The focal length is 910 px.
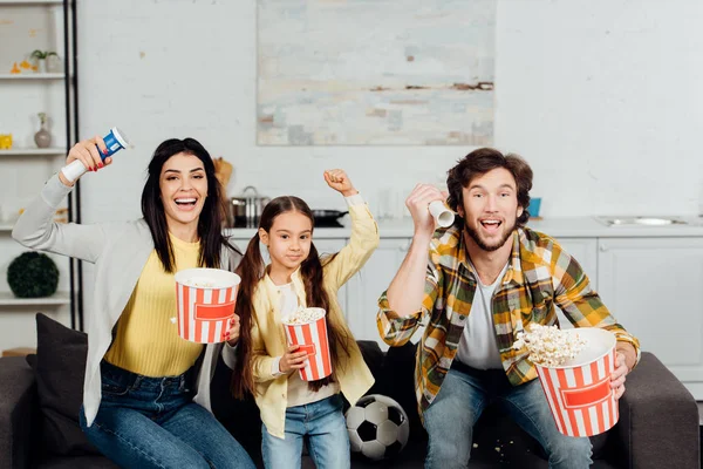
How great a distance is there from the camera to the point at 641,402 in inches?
95.4

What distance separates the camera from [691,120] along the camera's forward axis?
471 cm

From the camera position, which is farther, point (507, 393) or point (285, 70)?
point (285, 70)

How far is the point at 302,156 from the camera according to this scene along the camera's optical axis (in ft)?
15.4

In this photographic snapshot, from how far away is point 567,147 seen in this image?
4723 mm

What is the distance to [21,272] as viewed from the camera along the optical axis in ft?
14.8

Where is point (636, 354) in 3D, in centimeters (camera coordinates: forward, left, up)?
(230, -72, -30)

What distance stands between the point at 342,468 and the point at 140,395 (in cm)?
56

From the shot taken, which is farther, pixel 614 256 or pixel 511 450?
pixel 614 256

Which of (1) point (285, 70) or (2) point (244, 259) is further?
(1) point (285, 70)

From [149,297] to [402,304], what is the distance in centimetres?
66

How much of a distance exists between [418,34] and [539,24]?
0.62 meters

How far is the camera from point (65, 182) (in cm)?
220

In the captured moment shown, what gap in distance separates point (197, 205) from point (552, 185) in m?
2.76

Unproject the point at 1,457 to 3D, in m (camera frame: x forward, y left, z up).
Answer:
(2.36, 0.91, -0.58)

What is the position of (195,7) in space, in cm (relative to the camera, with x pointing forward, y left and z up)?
(464, 80, 116)

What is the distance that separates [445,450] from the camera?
91.2 inches

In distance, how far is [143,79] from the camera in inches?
184

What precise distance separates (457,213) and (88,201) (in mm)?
2721

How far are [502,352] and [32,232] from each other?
4.14 ft

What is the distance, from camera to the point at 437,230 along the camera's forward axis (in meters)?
2.63
